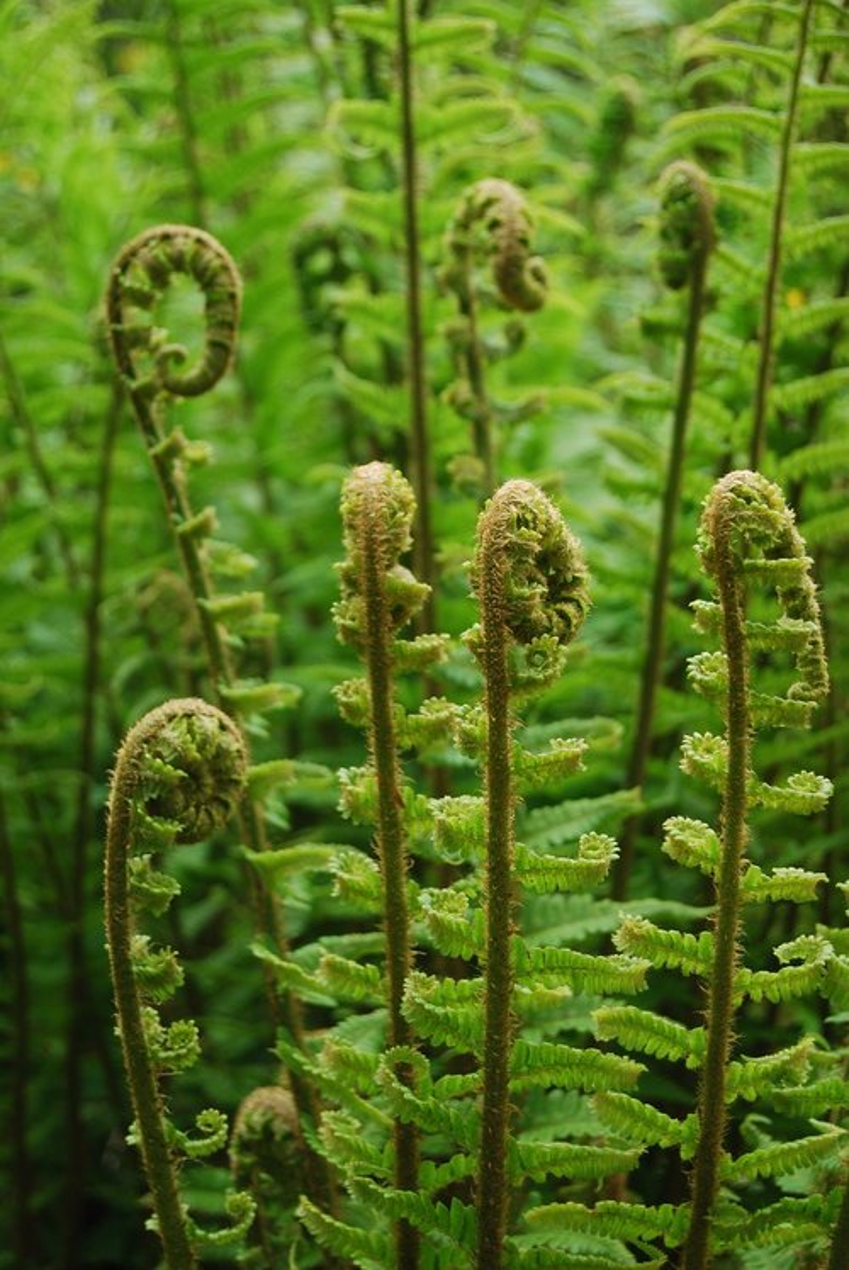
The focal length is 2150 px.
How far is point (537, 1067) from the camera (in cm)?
74.0
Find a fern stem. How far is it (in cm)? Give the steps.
Position in the image: (202, 586)
Edge pixels: (155, 233), (318, 1197)
Size in the image = √((318 - 155)² + (1197 - 233)²) = 978 px
Actual size ≈ 38.6 cm
Depth = focal length × actual size / size in the image = 2150 × 38.6 / 978 = 84.9 cm
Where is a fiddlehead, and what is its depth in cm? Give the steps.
Position in the image: (189, 525)
Edge pixels: (155, 233), (325, 1197)
Size in the image = √((325 - 155)² + (1197 - 233)²) = 979 px
Actual size ≈ 38.5 cm
Depth = focal length × actual size / size in the image = 2150 × 38.5 / 979 = 84.6 cm
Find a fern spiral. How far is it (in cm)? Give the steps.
Position in the image: (146, 820)
Edge pixels: (167, 703), (167, 1264)
Size in the image = 1264 - 703 = 561 px
Actual size ≈ 18.9 cm
Depth = focal length × actual size / size in the image = 2150 × 18.9 / 561 = 72.4 cm
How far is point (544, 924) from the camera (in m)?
0.896
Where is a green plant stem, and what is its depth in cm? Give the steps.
Position in the image: (387, 839)
Edge pixels: (374, 506), (415, 1267)
Size in the image = √((415 - 374)² + (1267 - 506)²) = 762 px
Actual size ≈ 25.7 cm
Depth = focal length × actual size / size in the image = 2150 × 25.7 / 762 = 72.5 cm
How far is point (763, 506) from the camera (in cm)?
66.7
